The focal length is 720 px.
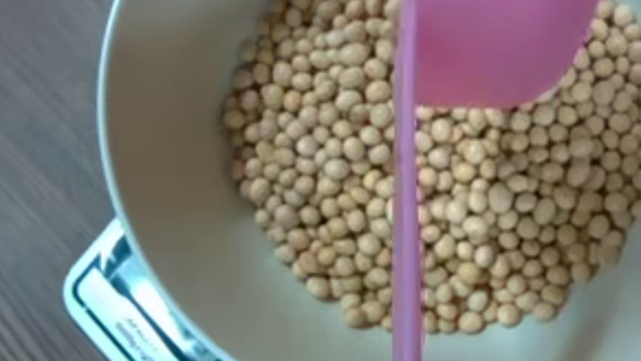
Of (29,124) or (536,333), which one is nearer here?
(536,333)

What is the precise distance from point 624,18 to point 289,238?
121mm

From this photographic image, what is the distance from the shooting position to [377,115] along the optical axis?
207 mm

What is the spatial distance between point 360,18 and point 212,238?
79 mm

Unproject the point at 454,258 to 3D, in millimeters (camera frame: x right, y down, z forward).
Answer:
(40, 23, 208)

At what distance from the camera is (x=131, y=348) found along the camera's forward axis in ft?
0.874

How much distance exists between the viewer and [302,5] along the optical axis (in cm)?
22.6

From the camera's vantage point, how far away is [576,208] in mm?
201

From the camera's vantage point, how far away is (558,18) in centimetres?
10.3

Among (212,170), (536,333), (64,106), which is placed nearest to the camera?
(536,333)

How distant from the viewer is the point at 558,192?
0.200 meters

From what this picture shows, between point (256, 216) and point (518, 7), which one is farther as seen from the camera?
point (256, 216)

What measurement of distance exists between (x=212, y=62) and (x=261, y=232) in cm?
5.3

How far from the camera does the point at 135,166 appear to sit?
189 mm

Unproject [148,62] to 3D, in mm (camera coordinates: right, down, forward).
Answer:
(-45, -32, 198)

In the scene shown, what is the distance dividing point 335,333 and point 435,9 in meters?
0.119

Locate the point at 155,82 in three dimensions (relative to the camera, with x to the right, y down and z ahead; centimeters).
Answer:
(-4.4, -2.7, 20.0)

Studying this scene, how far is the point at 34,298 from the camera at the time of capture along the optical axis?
0.297 m

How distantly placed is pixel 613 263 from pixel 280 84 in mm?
112

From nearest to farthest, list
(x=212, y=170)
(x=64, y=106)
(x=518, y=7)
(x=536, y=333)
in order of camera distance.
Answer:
1. (x=518, y=7)
2. (x=536, y=333)
3. (x=212, y=170)
4. (x=64, y=106)

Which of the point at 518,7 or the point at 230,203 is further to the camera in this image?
the point at 230,203

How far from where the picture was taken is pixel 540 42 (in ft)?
0.346

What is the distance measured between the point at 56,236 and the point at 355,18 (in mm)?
158
